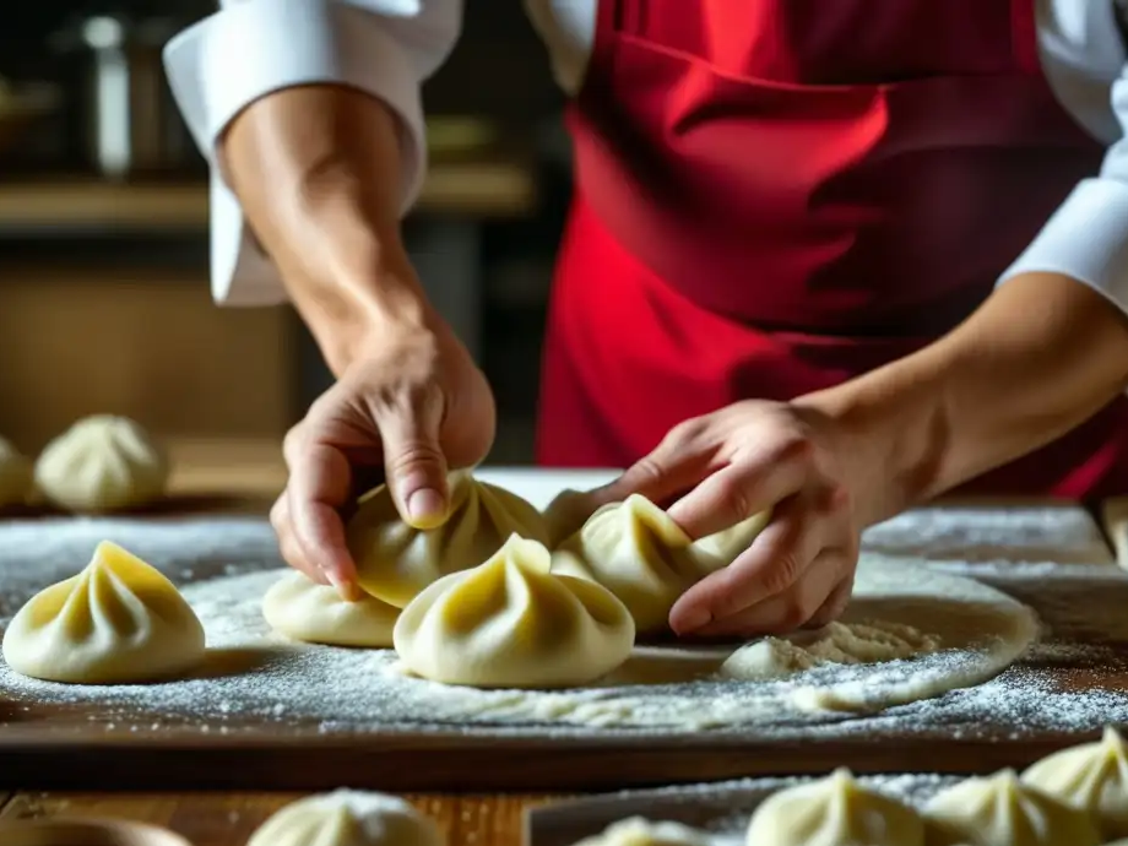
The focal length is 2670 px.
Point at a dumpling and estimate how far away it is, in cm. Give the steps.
Position in the image: (514, 624)
Edge pixels: (395, 627), (634, 624)
Size in pixels = √((634 − 395)² + (627 − 624)²) = 239 px
Real size ≈ 9.0 cm
Depth = focal length × real size ÷ size in pixels = 2670 × 9.0 ÷ 239 = 100.5 cm
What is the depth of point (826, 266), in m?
1.350
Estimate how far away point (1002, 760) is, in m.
0.929
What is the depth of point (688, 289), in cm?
139.6
